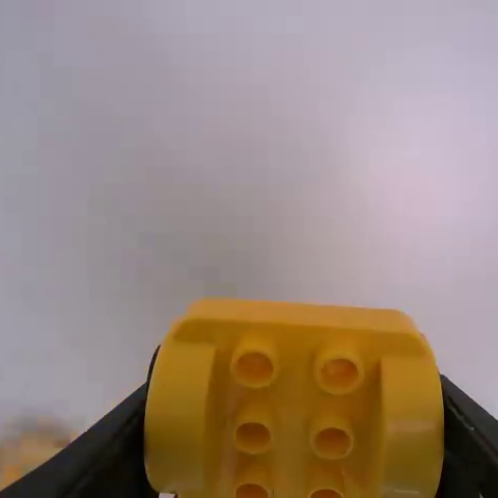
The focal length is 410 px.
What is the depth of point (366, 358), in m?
0.078
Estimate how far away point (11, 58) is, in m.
0.202
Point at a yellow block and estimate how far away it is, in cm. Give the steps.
Position in the image: (278, 399)
Opposite edges: (147, 398), (441, 398)
Span in the image = 441 - 147 = 294 px
Actual span ≈ 5.4 cm
Depth = focal length · actual span / span in the image = 410 · 5.4 / 294 = 7.5 cm
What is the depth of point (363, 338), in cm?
7.8
